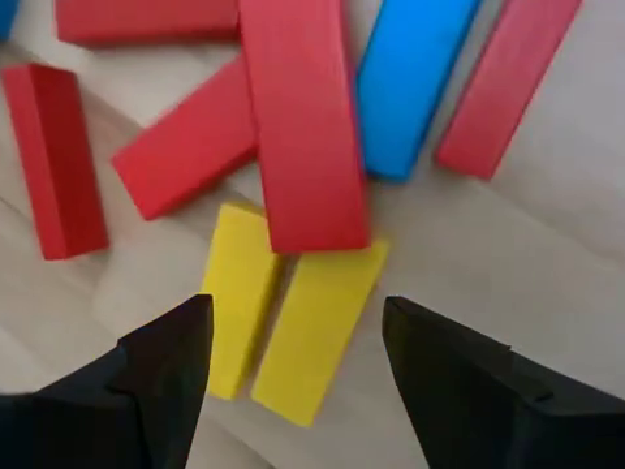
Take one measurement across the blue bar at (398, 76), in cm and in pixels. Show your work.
Real size ≈ 2.5 cm
Opposite edges: (360, 62), (443, 94)
Apparent size = √((443 − 360)² + (94 − 62)²) = 89 px
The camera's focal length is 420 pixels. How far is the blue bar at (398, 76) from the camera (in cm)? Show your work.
Depth = focal length × real size / apparent size = 420 × 2.5 / 89 = 11.8 cm
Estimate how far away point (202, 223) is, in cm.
16.9
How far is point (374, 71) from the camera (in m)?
0.120
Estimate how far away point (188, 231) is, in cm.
17.3
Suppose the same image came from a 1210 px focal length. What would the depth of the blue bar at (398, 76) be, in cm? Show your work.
Depth = focal length × real size / apparent size = 1210 × 2.5 / 89 = 34.0 cm
